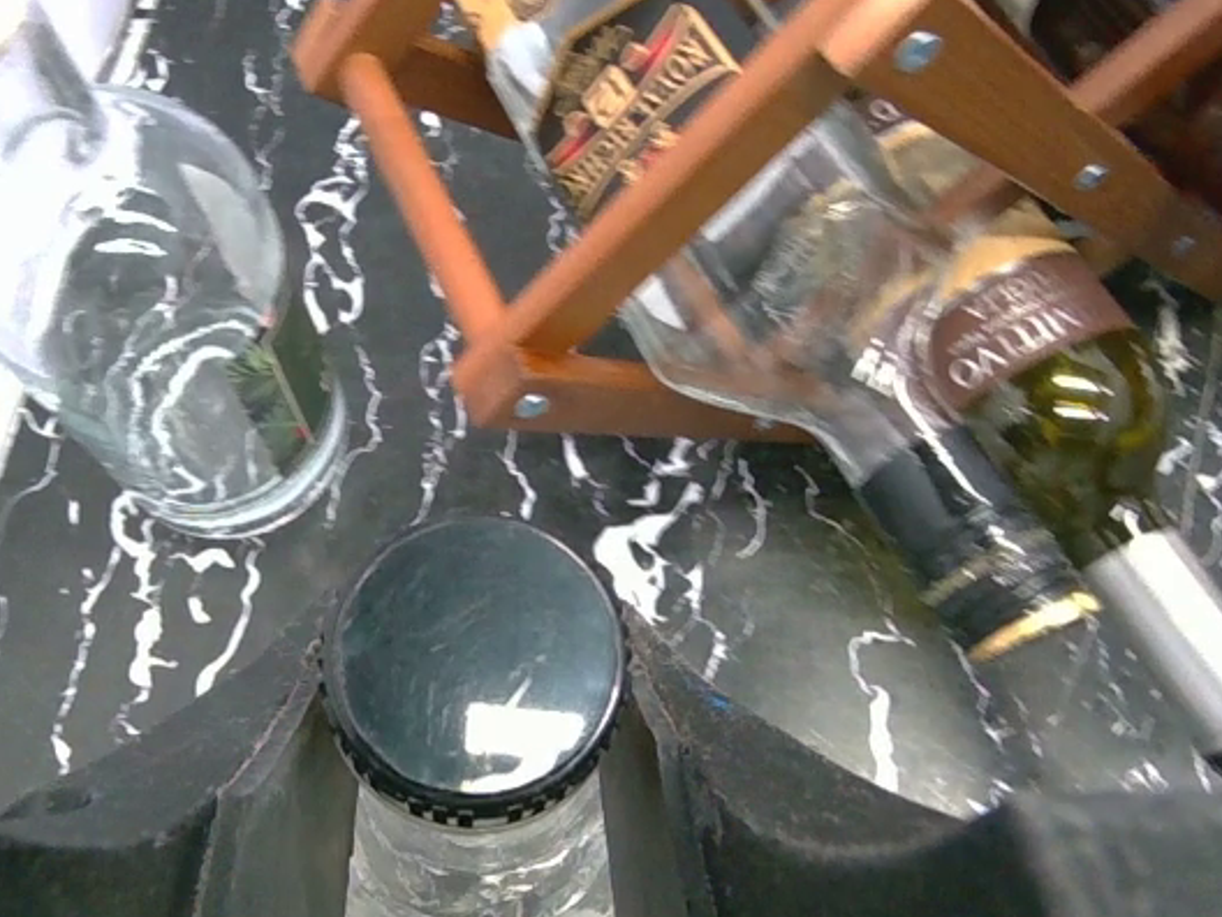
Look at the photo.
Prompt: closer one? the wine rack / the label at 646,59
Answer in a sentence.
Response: The nearer to the camera, of the wine rack and the label at 646,59, is the wine rack.

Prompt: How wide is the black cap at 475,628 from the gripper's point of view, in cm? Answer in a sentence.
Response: A gripper closing on the black cap at 475,628 needs an opening of about 3.2 cm.

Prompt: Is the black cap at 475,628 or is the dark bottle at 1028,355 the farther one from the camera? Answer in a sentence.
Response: Between the black cap at 475,628 and the dark bottle at 1028,355, the one lying at greater depth is the dark bottle.

